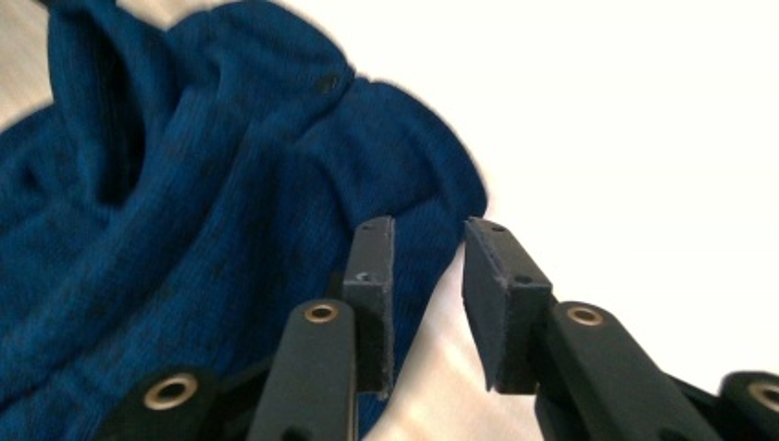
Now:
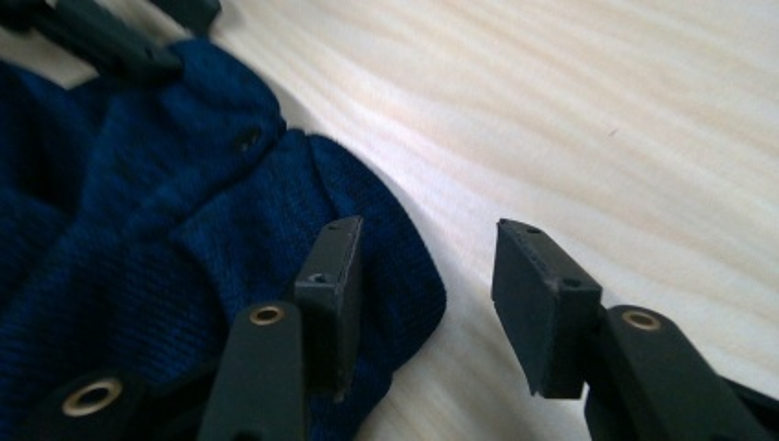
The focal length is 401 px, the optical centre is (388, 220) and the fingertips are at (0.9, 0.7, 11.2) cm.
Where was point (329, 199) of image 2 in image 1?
[401, 123]
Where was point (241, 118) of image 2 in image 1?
[318, 66]
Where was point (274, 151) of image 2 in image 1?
[350, 92]
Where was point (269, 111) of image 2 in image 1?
[341, 62]
